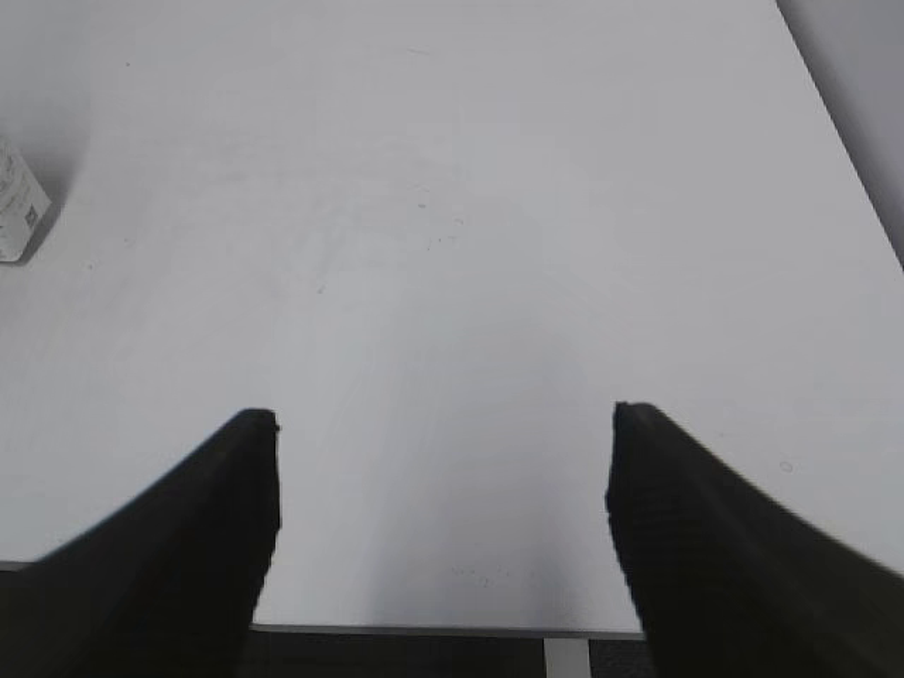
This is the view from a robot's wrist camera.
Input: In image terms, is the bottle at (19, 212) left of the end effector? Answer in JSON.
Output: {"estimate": true}
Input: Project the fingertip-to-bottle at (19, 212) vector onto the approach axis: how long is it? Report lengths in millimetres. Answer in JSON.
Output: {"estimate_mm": 312}
